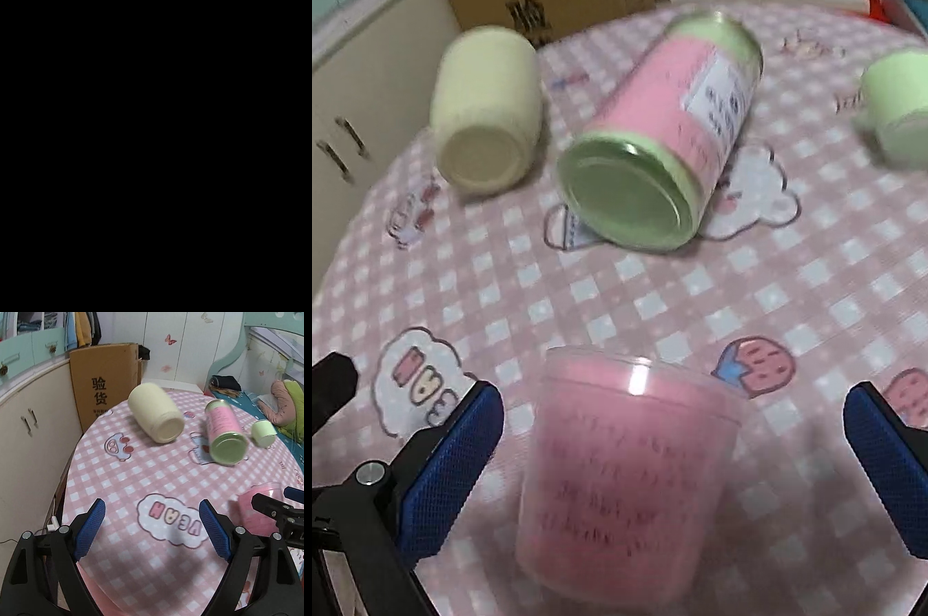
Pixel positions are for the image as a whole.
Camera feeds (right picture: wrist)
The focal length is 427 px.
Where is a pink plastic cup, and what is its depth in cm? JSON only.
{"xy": [626, 474], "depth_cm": 9.6}
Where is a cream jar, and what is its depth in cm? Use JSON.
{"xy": [484, 121], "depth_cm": 20.6}
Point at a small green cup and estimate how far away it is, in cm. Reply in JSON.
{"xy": [912, 114], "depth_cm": 17.8}
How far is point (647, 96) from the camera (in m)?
0.17
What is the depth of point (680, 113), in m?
0.17
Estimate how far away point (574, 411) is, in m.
0.10
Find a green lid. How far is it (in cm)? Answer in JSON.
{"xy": [664, 149], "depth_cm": 16.0}
